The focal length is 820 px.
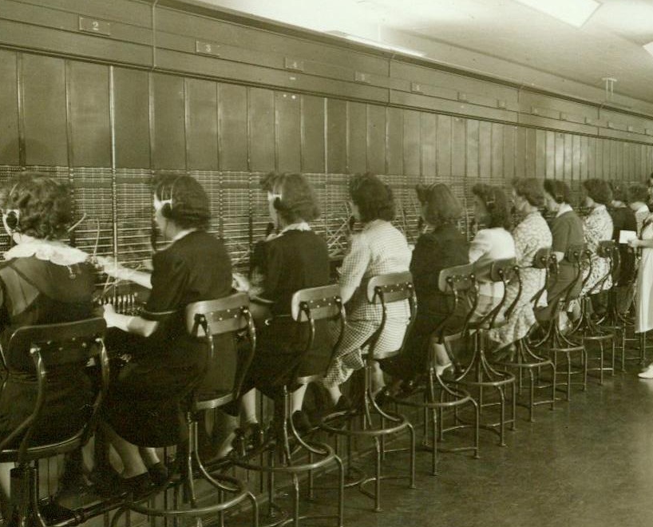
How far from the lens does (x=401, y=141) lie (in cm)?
717

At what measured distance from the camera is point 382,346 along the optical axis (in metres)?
3.87

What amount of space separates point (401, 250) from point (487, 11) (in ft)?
11.5

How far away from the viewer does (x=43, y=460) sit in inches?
127

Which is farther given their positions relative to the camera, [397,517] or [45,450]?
[397,517]

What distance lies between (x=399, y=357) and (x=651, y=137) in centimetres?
1017

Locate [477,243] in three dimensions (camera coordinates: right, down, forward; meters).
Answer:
(0.92, -0.12, 4.96)

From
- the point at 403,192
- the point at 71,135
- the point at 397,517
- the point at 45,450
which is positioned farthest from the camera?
the point at 403,192

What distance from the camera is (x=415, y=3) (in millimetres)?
6568

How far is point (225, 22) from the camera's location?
529 cm

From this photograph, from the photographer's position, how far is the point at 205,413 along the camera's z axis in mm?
3570

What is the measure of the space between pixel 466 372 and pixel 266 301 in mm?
1604

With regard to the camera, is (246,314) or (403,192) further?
(403,192)

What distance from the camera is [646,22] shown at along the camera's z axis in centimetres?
706

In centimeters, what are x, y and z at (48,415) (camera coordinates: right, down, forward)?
(-86, 47, 265)

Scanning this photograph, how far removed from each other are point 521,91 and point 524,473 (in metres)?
5.85

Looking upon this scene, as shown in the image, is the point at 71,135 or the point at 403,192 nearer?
the point at 71,135

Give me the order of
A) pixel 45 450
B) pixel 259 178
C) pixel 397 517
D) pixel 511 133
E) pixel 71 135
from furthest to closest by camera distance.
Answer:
1. pixel 511 133
2. pixel 259 178
3. pixel 71 135
4. pixel 397 517
5. pixel 45 450

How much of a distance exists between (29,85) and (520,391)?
3.71 meters

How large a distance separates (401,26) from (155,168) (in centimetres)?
357

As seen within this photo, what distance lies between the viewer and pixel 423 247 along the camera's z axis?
4.39 m

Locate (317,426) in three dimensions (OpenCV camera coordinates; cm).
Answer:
(-4, 71, 359)

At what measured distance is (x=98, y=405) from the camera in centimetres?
274
